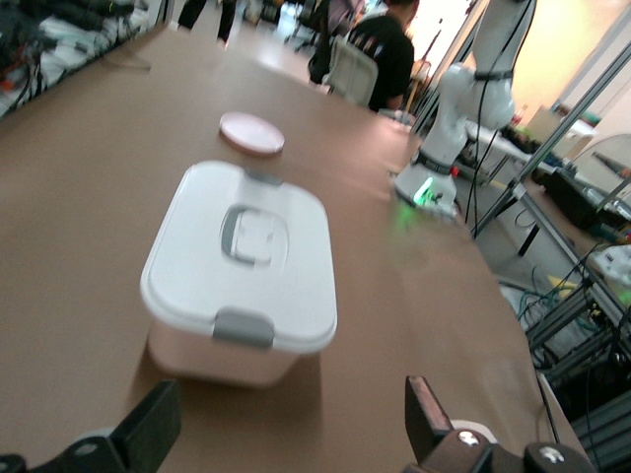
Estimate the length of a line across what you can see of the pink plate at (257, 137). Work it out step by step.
True span: about 18.8 cm
Edges: (220, 118), (281, 149)
Span in pixels = sqrt((281 - 220)^2 + (149 - 118)^2) = 68 px
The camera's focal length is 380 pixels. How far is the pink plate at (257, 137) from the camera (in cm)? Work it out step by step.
Distance = focal length * true span / span in pixels = 380 * 18.8 / 68 = 105.1 cm
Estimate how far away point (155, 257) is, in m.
0.438
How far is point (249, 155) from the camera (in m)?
1.019
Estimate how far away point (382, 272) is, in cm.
86.6
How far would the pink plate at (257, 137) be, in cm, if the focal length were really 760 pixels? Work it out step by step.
Distance = focal length * true span / span in pixels = 760 * 18.8 / 68 = 210.1 cm
